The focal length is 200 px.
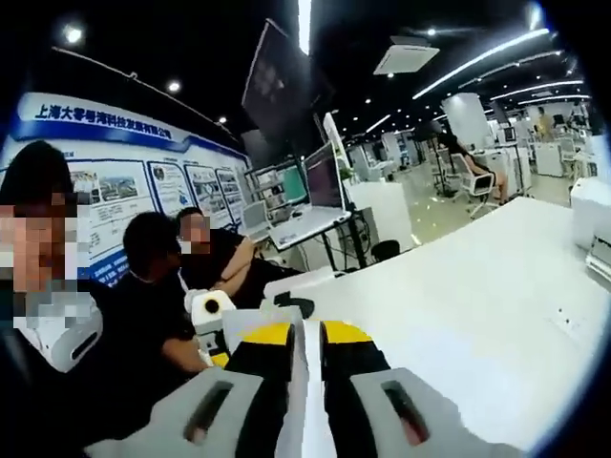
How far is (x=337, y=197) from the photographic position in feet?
2.185

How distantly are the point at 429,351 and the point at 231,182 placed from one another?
164.90 inches

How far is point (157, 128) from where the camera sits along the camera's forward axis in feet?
5.566

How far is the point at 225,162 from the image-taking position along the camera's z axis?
3.851 m

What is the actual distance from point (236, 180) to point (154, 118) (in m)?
2.554

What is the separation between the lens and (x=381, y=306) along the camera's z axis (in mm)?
388

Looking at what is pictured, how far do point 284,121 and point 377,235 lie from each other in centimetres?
158.3

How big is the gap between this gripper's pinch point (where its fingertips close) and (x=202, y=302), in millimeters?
228

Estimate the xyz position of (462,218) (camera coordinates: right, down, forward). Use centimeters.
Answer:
(231.1, -18.6, 230.8)

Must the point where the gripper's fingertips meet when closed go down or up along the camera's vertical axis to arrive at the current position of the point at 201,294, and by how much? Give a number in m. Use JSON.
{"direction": "down", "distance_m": 0.044}

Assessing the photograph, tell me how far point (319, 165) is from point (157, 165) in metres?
1.967

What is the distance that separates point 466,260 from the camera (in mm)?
392

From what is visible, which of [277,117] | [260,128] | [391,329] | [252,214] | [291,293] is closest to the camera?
[391,329]

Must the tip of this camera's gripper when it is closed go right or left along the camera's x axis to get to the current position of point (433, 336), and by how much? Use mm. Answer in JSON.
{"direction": "right", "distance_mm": 203}

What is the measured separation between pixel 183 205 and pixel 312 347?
2.308m

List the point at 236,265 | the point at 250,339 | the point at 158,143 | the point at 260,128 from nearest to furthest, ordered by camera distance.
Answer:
the point at 250,339
the point at 260,128
the point at 236,265
the point at 158,143

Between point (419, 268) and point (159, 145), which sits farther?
point (159, 145)

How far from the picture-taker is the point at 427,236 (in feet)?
7.633

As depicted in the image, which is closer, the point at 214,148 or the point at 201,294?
the point at 201,294

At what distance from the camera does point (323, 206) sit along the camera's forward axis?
818 millimetres

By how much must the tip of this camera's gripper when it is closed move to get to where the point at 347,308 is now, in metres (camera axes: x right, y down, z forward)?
(0.081, 0.119, 0.298)

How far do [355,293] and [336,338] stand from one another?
0.411m

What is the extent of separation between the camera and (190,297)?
0.937 ft

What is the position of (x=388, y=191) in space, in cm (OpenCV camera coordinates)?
(82.4, -40.6, 187.8)

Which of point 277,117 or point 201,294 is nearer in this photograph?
point 201,294

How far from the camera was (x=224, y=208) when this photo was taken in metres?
3.185

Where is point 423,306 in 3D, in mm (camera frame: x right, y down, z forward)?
(234, 150, 331)
